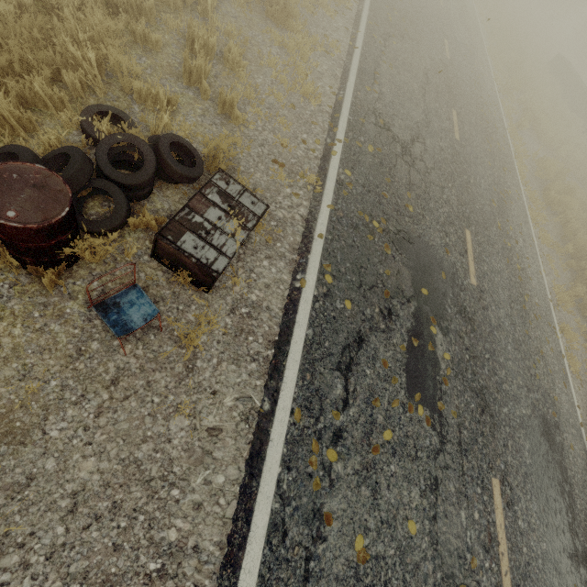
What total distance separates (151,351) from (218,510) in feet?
5.51

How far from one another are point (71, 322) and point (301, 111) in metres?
5.38

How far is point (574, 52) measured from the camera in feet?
114

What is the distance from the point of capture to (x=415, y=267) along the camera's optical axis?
5371 mm

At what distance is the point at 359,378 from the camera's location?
394 centimetres

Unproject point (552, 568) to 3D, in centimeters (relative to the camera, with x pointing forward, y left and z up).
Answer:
(438, -387, -410)

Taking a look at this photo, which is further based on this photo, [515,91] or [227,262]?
[515,91]

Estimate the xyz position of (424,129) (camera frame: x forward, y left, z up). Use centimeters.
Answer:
(763, -340, 426)

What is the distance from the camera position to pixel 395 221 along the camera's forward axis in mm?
5605

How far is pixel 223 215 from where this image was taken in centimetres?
344

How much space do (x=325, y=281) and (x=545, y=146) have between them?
739 inches

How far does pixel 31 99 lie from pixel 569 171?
18.1 metres

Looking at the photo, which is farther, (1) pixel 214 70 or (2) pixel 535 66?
(2) pixel 535 66

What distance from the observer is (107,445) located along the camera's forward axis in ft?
8.63

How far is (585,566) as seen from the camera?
482 centimetres

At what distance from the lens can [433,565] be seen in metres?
3.46

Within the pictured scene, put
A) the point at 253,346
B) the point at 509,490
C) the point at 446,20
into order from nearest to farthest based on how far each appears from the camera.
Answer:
the point at 253,346 → the point at 509,490 → the point at 446,20

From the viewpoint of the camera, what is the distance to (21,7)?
3.70 metres

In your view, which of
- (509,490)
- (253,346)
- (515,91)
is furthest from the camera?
(515,91)

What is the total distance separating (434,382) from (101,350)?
14.6 feet

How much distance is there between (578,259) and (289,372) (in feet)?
41.7

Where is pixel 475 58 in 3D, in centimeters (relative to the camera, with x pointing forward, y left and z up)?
(1305, -809, 1046)

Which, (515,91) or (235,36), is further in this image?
(515,91)
